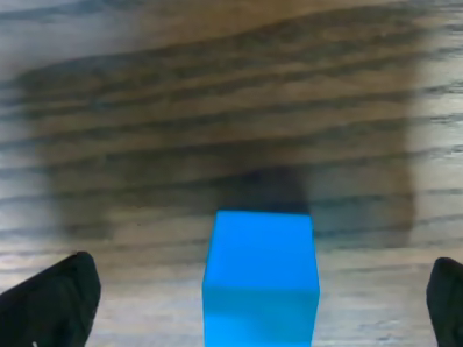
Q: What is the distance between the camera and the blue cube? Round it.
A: 0.08 m
